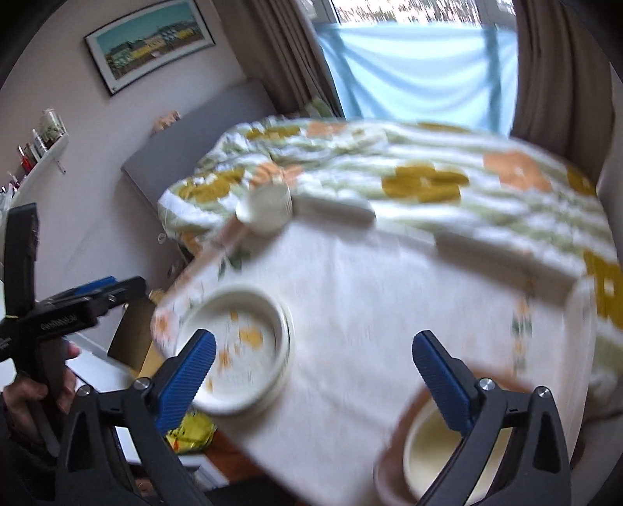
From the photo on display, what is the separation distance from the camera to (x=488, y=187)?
1.884 ft

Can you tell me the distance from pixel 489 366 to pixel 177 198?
43.98 inches

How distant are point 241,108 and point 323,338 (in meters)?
1.476

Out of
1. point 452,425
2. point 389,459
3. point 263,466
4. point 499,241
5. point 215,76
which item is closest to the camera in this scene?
point 452,425

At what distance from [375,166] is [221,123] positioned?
0.945 m

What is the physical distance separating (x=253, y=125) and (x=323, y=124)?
0.404 m

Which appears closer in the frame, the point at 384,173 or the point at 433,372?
the point at 433,372

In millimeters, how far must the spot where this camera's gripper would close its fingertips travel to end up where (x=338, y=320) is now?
173

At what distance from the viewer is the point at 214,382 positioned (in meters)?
0.254

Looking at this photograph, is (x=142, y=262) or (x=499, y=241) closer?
(x=499, y=241)

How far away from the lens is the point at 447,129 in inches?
31.69

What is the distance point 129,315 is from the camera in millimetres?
694

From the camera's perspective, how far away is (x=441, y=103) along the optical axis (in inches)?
38.02

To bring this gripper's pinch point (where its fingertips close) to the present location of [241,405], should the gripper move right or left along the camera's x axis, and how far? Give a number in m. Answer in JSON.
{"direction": "left", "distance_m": 0.076}

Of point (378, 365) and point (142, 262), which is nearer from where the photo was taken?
point (378, 365)

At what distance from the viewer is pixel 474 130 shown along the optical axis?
0.743m

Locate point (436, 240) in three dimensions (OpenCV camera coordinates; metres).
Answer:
(0.182, -0.036, 0.315)

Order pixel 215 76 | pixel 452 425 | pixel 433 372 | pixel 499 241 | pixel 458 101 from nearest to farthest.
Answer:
pixel 452 425
pixel 433 372
pixel 499 241
pixel 458 101
pixel 215 76

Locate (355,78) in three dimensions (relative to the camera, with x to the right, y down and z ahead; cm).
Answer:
(26.6, -115.2, 112.4)

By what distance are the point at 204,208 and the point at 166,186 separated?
0.381m

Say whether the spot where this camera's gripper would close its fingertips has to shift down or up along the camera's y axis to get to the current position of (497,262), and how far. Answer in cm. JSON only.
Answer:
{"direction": "up", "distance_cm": 3.9}

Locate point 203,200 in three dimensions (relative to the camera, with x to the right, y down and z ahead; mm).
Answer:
(-436, -258, 865)

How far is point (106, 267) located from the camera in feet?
2.954

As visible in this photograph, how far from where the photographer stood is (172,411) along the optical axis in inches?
2.63

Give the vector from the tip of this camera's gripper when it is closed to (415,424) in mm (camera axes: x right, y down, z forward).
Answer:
(96, 113, 43)

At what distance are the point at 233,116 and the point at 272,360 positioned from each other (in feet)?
4.676

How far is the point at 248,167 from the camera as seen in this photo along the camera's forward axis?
96.1 centimetres
